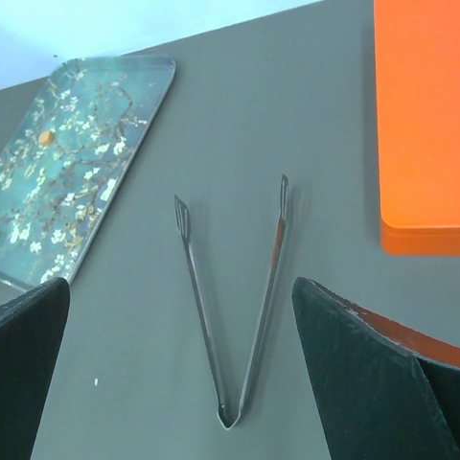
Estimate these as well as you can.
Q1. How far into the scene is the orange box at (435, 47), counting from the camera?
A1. 14.8 inches

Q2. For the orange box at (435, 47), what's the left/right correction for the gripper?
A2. Right 10.0 inches

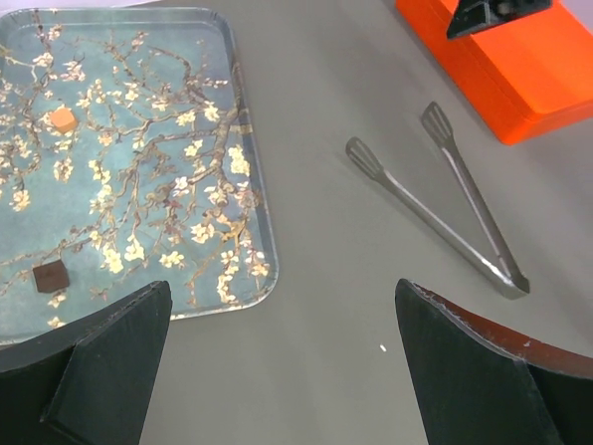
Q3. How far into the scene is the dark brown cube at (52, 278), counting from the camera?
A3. 14.7 inches

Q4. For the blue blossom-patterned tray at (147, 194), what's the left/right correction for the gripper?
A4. Left 6.0 inches

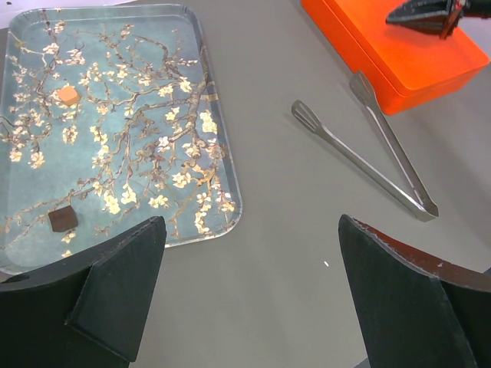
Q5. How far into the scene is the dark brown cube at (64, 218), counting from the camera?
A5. 14.4 inches

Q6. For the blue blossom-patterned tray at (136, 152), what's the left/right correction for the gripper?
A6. Left 6.5 inches

